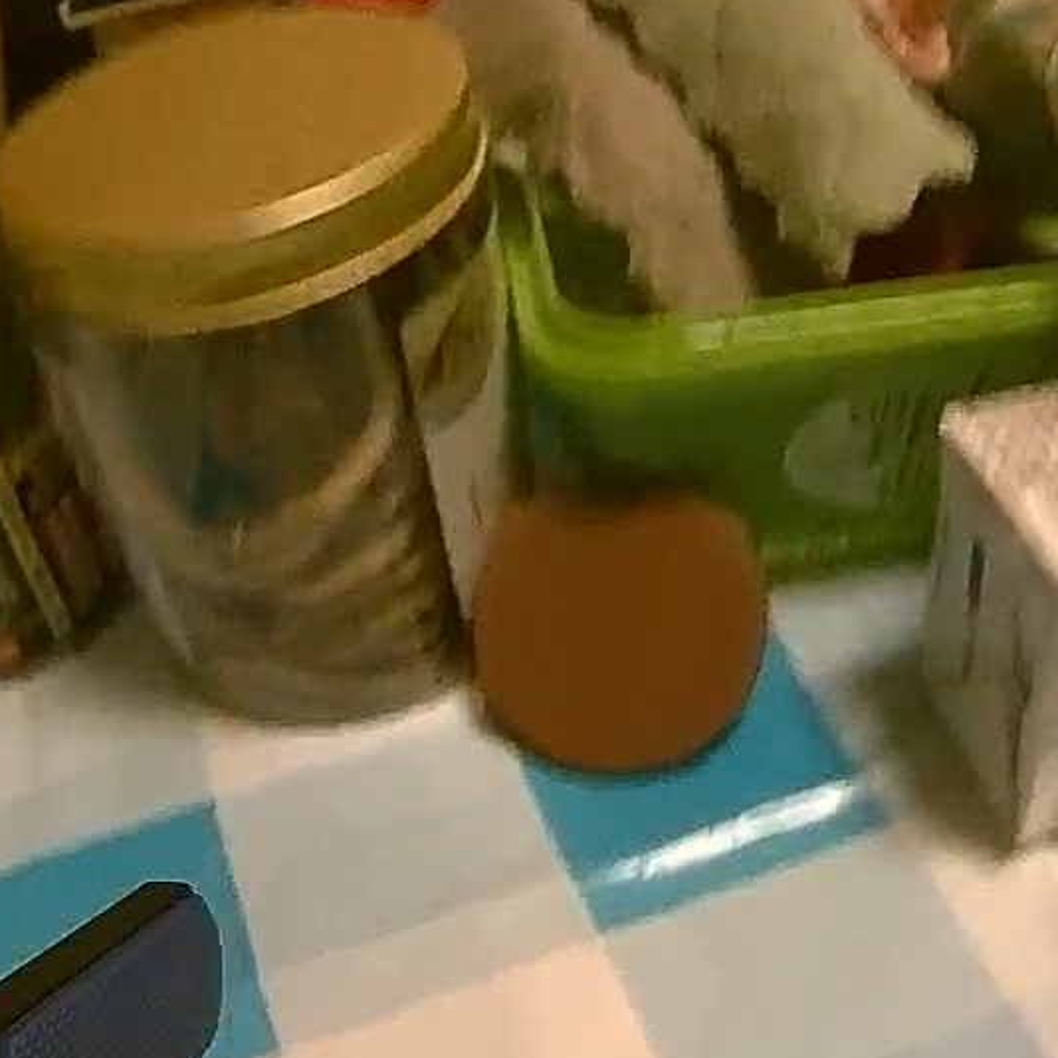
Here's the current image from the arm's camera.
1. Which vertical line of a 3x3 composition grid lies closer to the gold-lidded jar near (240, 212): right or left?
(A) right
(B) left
(B) left
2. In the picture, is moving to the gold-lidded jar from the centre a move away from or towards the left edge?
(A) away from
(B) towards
(B) towards
